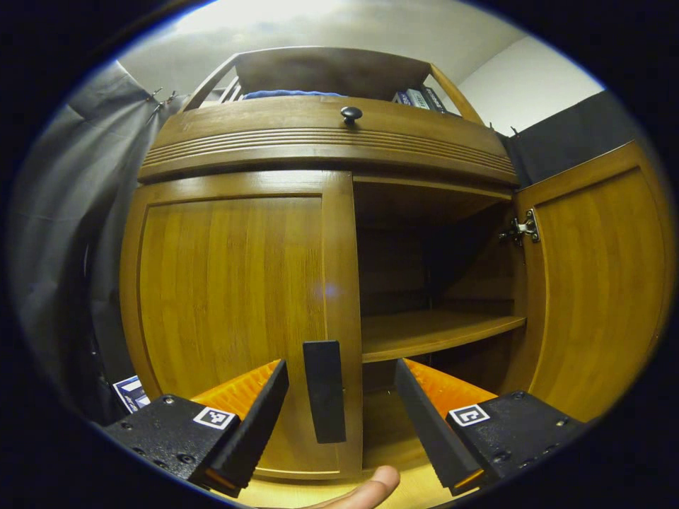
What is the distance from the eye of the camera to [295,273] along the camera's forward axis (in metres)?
0.204

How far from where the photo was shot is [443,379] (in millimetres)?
104

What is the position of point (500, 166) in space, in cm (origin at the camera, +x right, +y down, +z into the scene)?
(24.8, -15.6, 25.9)

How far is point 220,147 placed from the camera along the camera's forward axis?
20.6 centimetres

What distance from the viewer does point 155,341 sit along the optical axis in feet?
0.542

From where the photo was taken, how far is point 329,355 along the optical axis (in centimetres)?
16.3

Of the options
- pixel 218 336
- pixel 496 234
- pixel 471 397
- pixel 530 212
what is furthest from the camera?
pixel 496 234

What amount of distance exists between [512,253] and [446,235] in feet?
0.669

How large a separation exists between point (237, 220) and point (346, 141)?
0.506 feet

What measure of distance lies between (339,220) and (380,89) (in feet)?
2.060

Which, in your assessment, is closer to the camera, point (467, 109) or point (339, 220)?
point (339, 220)

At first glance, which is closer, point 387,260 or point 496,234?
point 496,234

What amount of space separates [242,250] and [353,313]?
124 mm

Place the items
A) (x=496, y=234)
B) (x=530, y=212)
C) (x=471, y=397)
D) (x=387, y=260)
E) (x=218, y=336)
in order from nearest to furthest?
(x=471, y=397) < (x=218, y=336) < (x=530, y=212) < (x=496, y=234) < (x=387, y=260)

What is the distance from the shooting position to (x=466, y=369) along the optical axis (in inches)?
15.24

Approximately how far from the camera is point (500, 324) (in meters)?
0.251

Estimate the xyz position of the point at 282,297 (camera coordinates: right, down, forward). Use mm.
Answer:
(-52, 44, 199)

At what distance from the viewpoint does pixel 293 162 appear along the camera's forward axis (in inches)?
8.55

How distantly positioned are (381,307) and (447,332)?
0.285 meters

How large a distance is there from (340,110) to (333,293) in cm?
25.8

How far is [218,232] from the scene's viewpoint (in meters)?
0.198

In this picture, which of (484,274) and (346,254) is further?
(484,274)

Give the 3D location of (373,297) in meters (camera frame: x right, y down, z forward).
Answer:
(0.083, 0.121, 0.541)
